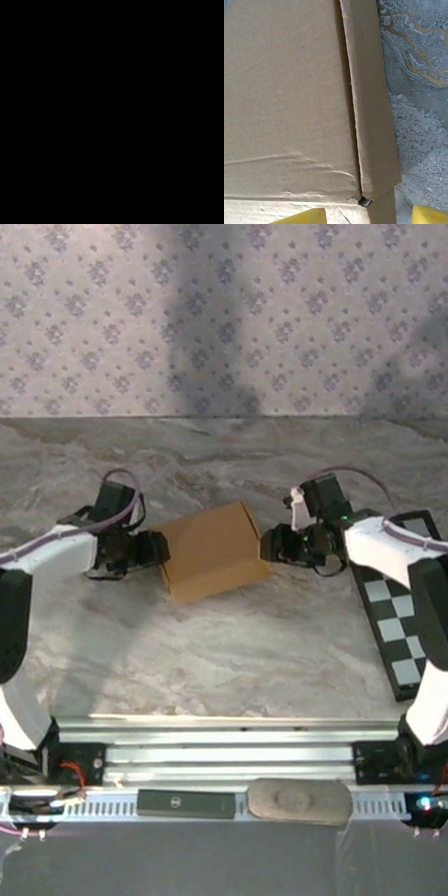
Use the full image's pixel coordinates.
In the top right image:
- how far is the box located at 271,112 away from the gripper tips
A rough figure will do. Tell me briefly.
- The gap from the gripper tips to the box located at 271,112 is around 3 inches.
